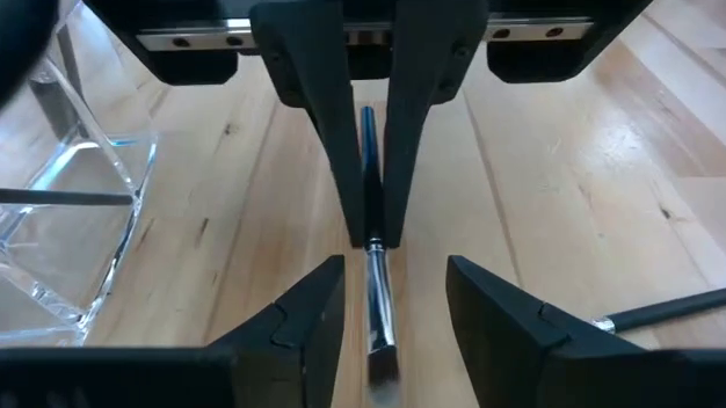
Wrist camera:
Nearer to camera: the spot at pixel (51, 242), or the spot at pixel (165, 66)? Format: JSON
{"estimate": "spot at pixel (165, 66)"}
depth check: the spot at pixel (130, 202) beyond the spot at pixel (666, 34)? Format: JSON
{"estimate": false}
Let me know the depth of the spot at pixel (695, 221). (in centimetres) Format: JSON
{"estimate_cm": 16.6}
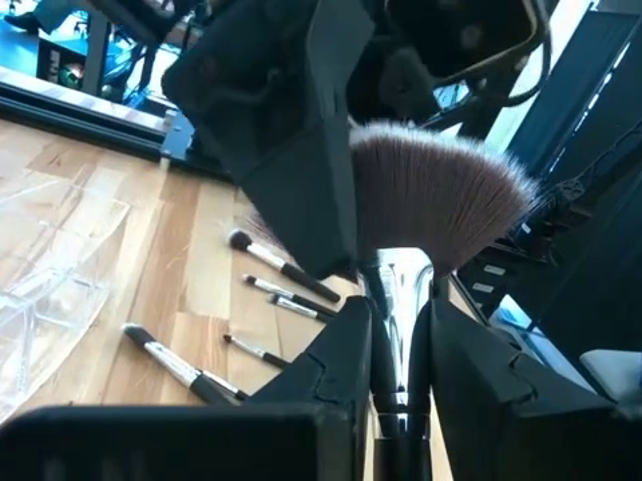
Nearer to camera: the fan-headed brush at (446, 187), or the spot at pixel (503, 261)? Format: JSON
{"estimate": "fan-headed brush at (446, 187)"}
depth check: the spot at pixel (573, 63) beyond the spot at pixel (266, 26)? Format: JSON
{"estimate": true}
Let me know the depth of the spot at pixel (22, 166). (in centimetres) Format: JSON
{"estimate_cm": 47.8}
